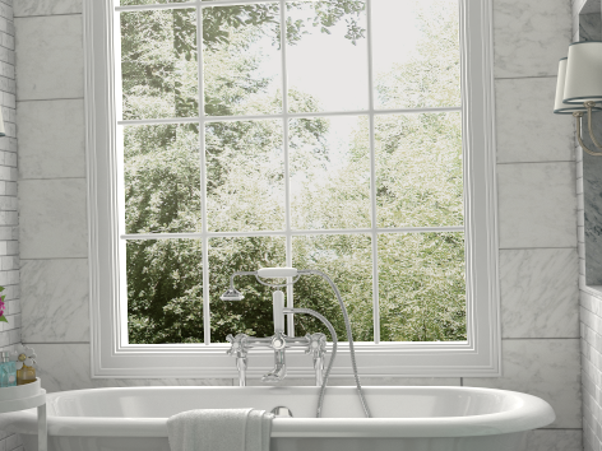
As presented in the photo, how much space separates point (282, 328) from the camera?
4.83 metres

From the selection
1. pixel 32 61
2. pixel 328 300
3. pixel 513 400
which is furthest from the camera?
pixel 328 300

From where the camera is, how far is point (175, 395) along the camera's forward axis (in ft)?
15.6

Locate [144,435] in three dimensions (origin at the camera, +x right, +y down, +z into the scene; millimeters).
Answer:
(-546, 733, 3934)

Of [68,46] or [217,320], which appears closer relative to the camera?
[68,46]

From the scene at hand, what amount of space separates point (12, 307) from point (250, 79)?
215 inches

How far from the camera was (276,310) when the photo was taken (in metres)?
4.82

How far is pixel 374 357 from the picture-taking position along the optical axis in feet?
16.2

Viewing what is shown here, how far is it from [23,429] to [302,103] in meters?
6.44

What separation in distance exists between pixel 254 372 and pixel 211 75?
564cm

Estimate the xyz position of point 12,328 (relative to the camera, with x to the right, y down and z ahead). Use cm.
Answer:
(-130, 46, 504)

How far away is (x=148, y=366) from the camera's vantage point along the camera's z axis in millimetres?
5074

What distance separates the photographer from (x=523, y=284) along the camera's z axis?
15.9 feet

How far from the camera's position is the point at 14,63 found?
5157 millimetres

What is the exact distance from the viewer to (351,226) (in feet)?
33.0

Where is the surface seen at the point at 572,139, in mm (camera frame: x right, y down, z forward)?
(1149, -365, 4832)

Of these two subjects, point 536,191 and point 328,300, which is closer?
point 536,191

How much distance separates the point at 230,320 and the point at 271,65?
233cm

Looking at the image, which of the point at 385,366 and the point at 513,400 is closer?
the point at 513,400

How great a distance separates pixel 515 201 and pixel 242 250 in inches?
218

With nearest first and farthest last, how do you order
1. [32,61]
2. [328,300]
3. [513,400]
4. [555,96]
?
1. [513,400]
2. [555,96]
3. [32,61]
4. [328,300]

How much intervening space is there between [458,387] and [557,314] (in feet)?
1.92

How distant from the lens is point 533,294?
4.85 meters
